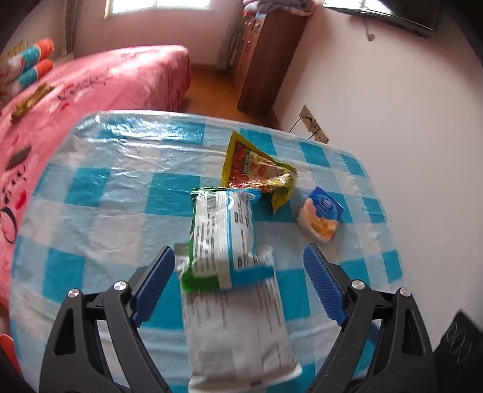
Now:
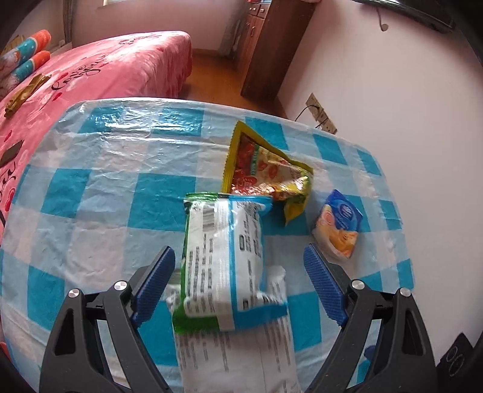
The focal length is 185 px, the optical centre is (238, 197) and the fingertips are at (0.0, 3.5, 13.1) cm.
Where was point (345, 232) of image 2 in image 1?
[326, 220]
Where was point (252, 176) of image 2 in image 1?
[245, 174]
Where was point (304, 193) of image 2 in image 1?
[287, 186]
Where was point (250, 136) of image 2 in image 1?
[243, 143]
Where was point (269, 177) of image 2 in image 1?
[258, 175]
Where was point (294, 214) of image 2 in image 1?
[279, 203]
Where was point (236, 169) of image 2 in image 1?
[232, 169]
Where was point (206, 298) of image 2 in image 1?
[209, 258]
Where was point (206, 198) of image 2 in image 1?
[209, 191]
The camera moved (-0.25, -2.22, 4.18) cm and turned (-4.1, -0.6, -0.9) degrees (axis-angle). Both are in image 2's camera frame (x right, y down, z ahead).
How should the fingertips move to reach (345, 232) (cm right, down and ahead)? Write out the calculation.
Match in image 1: (326, 220)
Lens distortion: too large to triangulate
Depth ≈ 17.2 cm
Right of the camera ≈ 11.5 cm
Down from the camera ≈ 3.8 cm
Offset = (right, down, depth) - fingertips = (11.5, 3.8, 17.2) - (0.0, 3.5, 13.1) = (11.5, 0.3, 4.1) cm
Between the fingers? no
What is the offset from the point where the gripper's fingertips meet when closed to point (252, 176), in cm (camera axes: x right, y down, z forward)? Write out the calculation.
Match in image 1: (245, 174)
Lens distortion: small
Without the rotation = (245, 174) rotated by (4.1, 0.6, 0.9) degrees = (248, 161)
Disparity in y = 161 - 176 = -15 px
Pixels from centre = 161 - 197 = -36 px
Depth = (focal length * move down - pixels from centre * move ahead) / disparity = (185 * (-2.22) - (-36) * 4.18) / (-15) = (-410.7 - (-150.48)) / (-15) = -260.22 / (-15) = 17.3 cm
Right of the camera = (x - centre x) * depth / focal length = (252 - 238) * 17.3 / 185 = 1.3 cm
Down from the camera = (y - centre y) * depth / focal length = (176 - 197) * 17.3 / 185 = -2.0 cm
Offset = (right, down, depth) - fingertips = (1.3, -2.0, 17.3) - (0.0, 3.5, 13.1) = (1.3, -5.5, 4.2) cm
Between the fingers? no
